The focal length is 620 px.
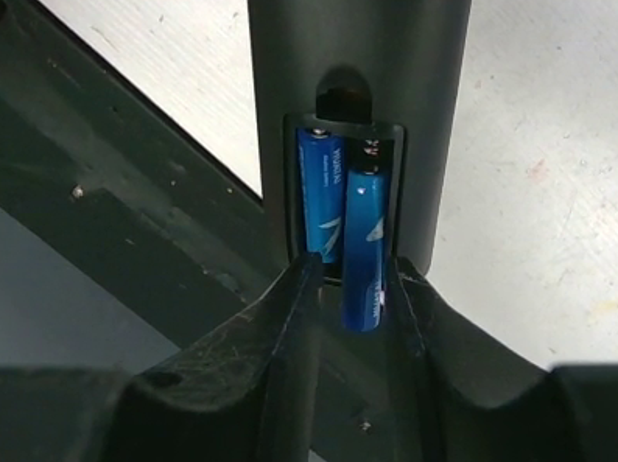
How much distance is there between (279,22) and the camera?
0.121 m

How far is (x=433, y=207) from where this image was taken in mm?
150

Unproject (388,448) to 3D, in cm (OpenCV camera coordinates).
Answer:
(5.7, 15.4, 44.2)

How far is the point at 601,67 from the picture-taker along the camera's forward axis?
26.6 centimetres

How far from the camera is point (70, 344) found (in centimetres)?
46.8

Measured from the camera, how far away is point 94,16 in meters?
0.319

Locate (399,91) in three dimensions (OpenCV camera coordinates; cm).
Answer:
(1.9, -2.9, 12.3)

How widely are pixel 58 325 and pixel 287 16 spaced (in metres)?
0.397

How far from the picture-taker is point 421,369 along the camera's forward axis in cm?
7.9

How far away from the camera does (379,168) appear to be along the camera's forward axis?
0.137 metres

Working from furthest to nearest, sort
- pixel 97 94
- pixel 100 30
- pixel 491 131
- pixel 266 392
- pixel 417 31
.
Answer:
pixel 97 94
pixel 100 30
pixel 491 131
pixel 417 31
pixel 266 392

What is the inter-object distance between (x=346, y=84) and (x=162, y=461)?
0.094m

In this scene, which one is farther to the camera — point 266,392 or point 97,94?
point 97,94

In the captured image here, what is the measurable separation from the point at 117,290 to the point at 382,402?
19.2 centimetres

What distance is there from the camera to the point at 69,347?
47.0cm

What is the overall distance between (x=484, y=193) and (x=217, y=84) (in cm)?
15.2

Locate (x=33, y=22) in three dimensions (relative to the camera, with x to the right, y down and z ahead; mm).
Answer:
(-146, -111, 330)

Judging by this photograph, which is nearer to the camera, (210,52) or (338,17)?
(338,17)

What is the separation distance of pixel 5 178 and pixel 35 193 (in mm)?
20

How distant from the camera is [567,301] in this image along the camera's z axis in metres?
0.339

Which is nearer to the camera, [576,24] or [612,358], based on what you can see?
[576,24]

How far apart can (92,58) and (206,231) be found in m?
0.116

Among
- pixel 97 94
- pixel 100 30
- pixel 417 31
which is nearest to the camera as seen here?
pixel 417 31
